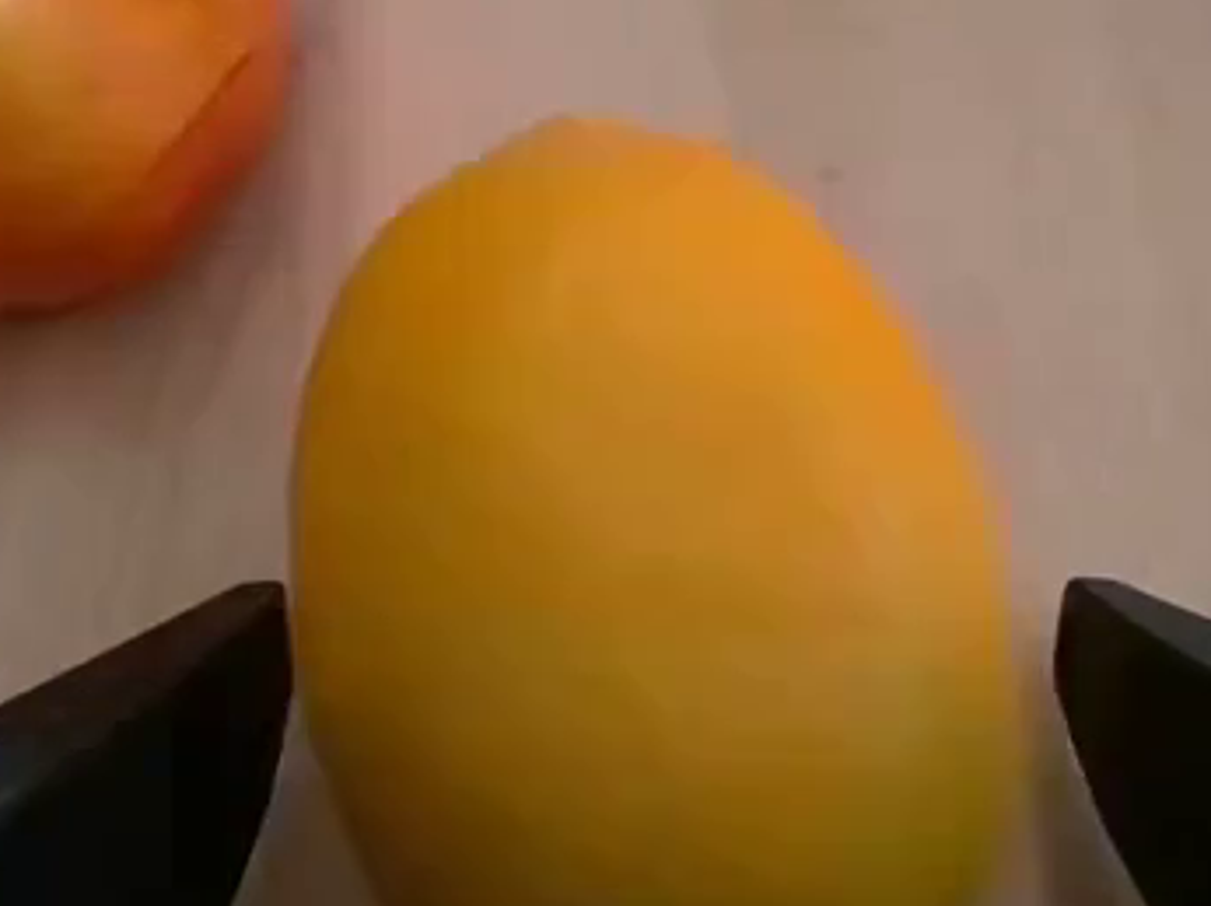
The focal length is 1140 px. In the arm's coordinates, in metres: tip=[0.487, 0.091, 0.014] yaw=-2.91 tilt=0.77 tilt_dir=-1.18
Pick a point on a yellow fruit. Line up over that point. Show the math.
Yellow fruit: at (652, 617)
Spot straight below the gripper: (670, 648)
Offset right in the picture ≈ 0.001 m
Offset up in the picture ≈ -0.005 m, after correcting for the viewing angle (in raw pixels, the point is above the landing spot)
Picture right, in the arm's axes = (cos(yaw), sin(yaw)) = (cos(-2.91), sin(-2.91)) = (-0.973, -0.230)
Picture up, in the arm's axes = (-sin(yaw), cos(yaw)) = (0.230, -0.973)
Move = offset right × picture right + offset up × picture up = 0.001 × (-0.973, -0.230) + (-0.005) × (0.230, -0.973) = (-0.002, 0.005) m
New position = tip + move = (0.487, 0.091) + (-0.002, 0.005) = (0.485, 0.096) m
Length of the move = √((-0.002)² + 0.005²) = 0.005 m
Already lined up (within 0.02 m)? 0.005 < 0.02, so yes
